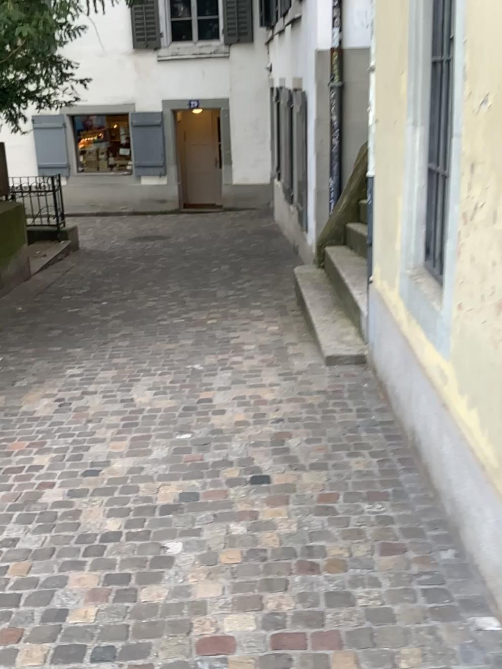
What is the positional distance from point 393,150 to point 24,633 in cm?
272

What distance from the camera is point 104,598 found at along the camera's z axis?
2706 mm

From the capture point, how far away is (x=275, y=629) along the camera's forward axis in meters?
2.48

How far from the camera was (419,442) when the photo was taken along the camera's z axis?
3.47 metres

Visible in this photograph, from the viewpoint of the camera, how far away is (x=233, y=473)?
365cm

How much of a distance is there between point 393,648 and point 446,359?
1112 mm

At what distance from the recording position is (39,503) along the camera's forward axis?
3.45 m

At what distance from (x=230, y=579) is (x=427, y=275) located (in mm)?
1858

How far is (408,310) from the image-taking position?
12.9 feet

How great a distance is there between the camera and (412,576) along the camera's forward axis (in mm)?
2708

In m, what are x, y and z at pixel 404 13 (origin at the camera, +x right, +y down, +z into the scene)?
(0.69, -1.45, 3.67)

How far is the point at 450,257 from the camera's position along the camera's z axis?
2885 mm

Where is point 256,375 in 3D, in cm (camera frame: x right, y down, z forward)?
(3, 25, 494)

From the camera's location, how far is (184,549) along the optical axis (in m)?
3.00

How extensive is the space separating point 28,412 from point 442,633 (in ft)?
9.66

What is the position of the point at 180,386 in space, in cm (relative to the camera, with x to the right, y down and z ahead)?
(-43, 31, 488)
